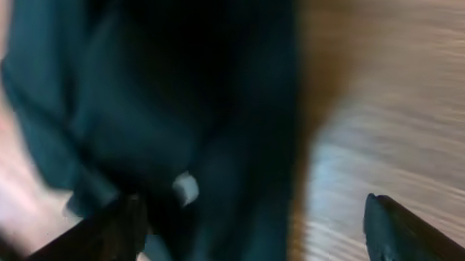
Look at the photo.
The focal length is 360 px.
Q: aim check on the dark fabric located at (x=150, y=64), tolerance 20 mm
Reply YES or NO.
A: NO
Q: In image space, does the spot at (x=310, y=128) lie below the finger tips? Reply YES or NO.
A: NO
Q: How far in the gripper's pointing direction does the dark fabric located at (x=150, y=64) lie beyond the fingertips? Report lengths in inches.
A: 2.7 in
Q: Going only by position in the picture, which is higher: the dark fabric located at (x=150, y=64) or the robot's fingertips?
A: the dark fabric located at (x=150, y=64)
